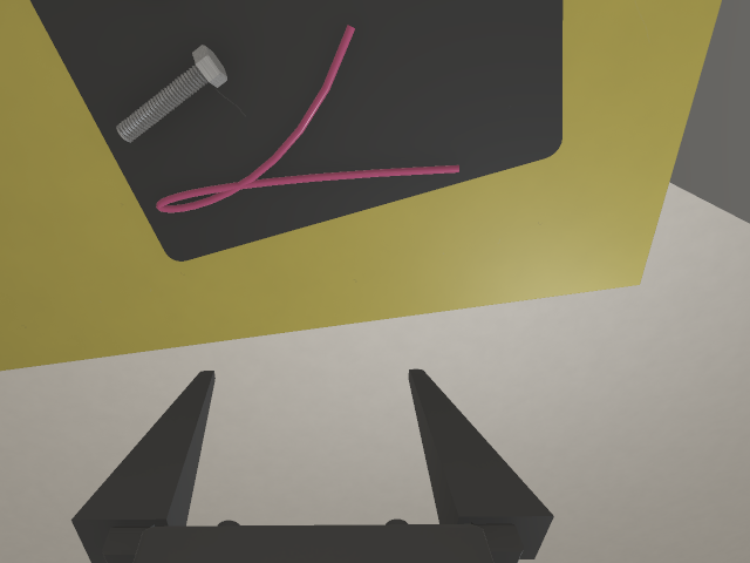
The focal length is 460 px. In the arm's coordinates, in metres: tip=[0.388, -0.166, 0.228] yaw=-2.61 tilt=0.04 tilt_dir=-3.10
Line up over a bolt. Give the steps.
Bolt: at (175, 94)
Going straight down, the gripper lands at: (299, 139)
Offset right in the picture: about -0.092 m
Offset up in the picture: about 0.040 m
Picture right, in the arm's axes = (cos(yaw), sin(yaw)) = (cos(-2.61), sin(-2.61)) = (-0.862, -0.507)
Picture up, in the arm's axes = (-sin(yaw), cos(yaw)) = (0.507, -0.862)
Move = offset right * picture right + offset up * picture up = -0.092 * (-0.862, -0.507) + 0.040 * (0.507, -0.862) = (0.100, 0.012) m
New position = tip + move = (0.388, -0.166) + (0.100, 0.012) = (0.488, -0.154) m
Distance to move = sqrt(0.100^2 + 0.012^2) = 0.101 m
Lined up before moving (within 0.02 m)? 0.101 >= 0.02, so no
